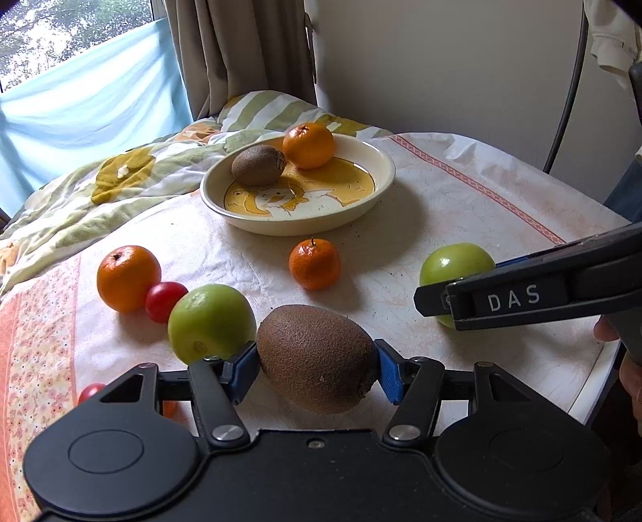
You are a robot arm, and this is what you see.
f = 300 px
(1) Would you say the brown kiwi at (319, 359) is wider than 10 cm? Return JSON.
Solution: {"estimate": false}
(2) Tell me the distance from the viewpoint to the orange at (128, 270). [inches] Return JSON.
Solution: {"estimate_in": 7.5}
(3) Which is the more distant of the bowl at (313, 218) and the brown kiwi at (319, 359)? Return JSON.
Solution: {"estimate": "bowl"}
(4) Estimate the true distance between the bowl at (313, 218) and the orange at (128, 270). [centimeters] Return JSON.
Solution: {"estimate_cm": 14.5}
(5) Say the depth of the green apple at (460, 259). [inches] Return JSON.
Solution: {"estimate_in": 6.4}
